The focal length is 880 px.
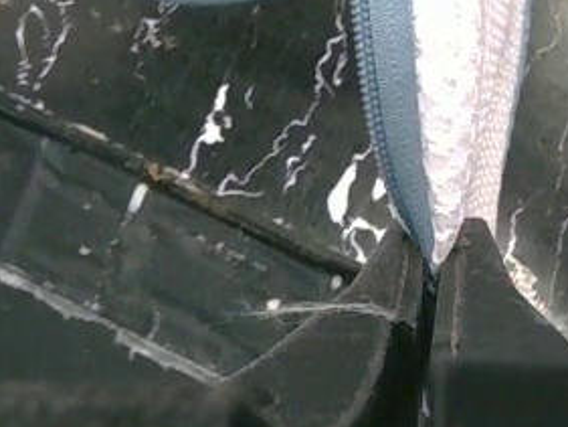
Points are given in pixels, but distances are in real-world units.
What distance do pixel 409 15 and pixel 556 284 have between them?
0.274 m

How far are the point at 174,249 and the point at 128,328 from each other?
0.042 meters

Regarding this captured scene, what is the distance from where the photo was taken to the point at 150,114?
1.327ft

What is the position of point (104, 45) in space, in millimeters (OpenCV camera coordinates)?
(-77, -75, 408)

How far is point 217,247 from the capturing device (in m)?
0.405

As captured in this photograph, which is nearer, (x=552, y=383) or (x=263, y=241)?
(x=552, y=383)

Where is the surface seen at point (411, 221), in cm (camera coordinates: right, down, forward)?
(1.7, 0.1, 11.7)

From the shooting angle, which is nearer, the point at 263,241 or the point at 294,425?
the point at 294,425

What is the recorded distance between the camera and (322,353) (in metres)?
0.090

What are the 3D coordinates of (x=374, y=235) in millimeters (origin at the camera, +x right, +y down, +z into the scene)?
(40, 10, 379)

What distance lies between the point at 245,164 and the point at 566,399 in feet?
1.190

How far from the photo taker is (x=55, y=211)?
42.6 cm

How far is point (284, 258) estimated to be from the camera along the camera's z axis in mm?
396

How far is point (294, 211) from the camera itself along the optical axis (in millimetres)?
389

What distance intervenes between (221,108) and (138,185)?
0.052 m

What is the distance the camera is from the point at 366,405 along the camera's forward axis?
0.072m

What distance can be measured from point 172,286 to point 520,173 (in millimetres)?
162

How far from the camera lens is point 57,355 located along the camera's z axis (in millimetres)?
428

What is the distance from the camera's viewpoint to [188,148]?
1.315 feet
